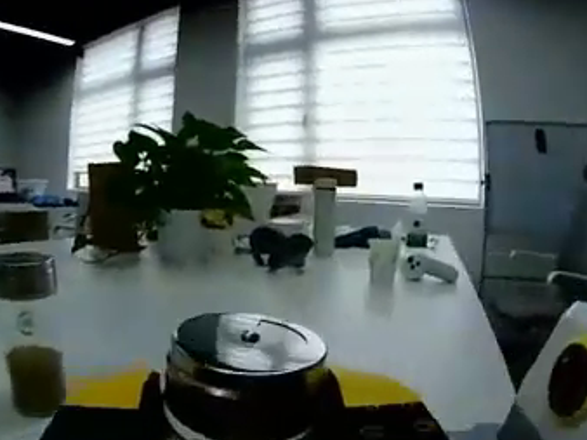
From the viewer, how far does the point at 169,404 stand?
0.292ft

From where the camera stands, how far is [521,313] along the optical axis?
1.379 metres

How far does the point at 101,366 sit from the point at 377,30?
2.476 metres

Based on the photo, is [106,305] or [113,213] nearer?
[106,305]

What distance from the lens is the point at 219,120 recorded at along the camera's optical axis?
8.787 ft

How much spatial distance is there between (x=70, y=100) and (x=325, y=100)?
3.138 m

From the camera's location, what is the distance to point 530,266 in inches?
62.89

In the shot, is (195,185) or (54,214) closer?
(195,185)

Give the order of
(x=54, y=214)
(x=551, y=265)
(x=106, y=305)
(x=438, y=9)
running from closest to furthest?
(x=106, y=305) < (x=551, y=265) < (x=438, y=9) < (x=54, y=214)

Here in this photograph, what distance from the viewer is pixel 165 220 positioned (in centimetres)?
81.4

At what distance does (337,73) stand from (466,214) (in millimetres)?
1237

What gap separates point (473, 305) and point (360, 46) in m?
2.134

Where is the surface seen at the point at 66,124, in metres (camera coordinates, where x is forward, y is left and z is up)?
(3.601, 2.647, 1.136)

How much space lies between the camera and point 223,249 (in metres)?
0.858

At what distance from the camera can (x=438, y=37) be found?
2.019 meters

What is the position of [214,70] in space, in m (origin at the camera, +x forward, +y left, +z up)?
(2.677, 0.604, 1.188)

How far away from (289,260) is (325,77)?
1903mm

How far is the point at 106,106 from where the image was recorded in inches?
130.53

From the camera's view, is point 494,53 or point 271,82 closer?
point 494,53

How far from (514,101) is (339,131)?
3.853ft

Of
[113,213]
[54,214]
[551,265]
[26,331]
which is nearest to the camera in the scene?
[26,331]

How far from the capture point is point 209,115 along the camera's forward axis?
8.913 feet

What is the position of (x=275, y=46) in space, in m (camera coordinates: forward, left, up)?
(2.503, 0.107, 1.290)
